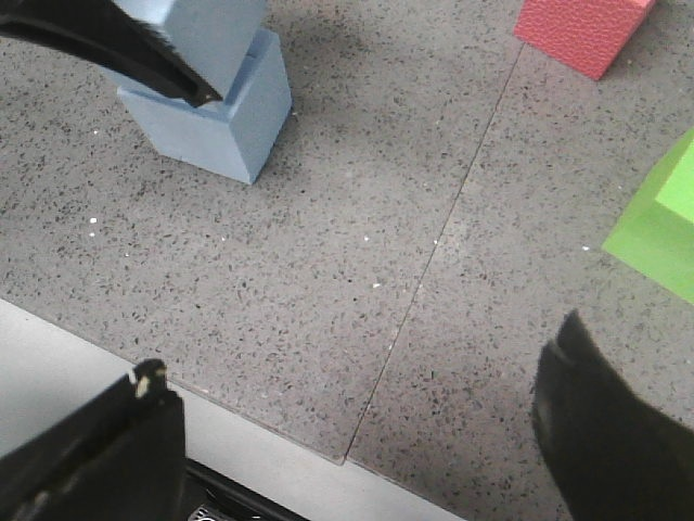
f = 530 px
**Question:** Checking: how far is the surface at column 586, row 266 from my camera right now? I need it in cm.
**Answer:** 28.4 centimeters

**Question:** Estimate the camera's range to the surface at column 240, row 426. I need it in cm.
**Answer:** 26.2 centimeters

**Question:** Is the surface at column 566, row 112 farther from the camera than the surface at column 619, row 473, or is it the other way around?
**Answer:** The surface at column 566, row 112

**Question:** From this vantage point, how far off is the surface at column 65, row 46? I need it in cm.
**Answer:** 18.8 centimeters

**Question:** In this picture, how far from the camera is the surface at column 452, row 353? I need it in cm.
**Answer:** 27.0 centimeters

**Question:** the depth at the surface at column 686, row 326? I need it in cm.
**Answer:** 27.1 centimeters

